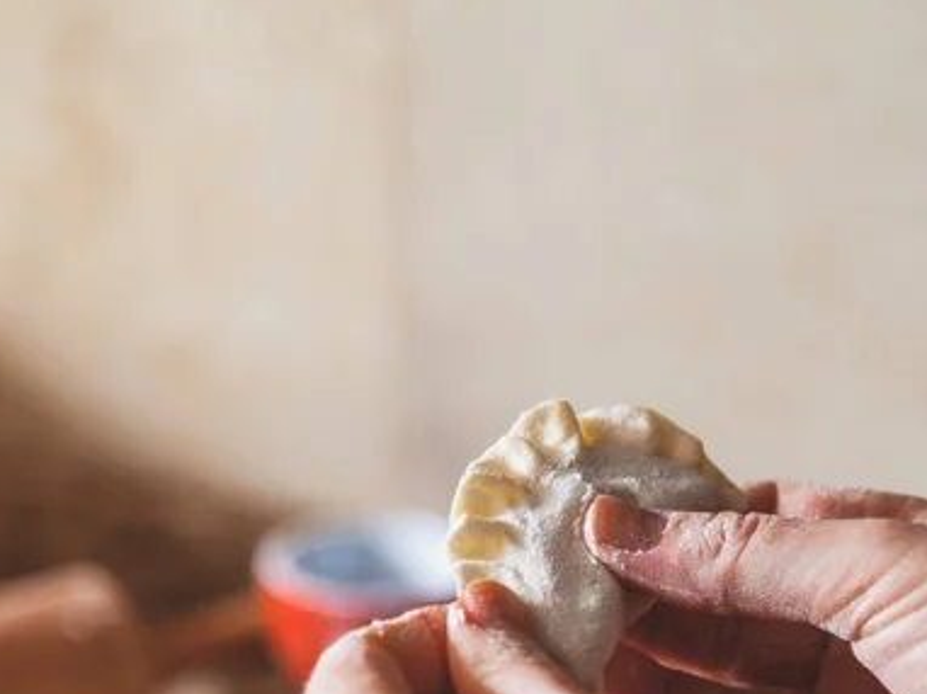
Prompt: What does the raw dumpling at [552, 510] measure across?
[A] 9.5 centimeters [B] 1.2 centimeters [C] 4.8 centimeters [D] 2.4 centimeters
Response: C

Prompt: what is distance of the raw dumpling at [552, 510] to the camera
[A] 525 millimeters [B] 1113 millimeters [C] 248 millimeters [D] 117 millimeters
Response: A

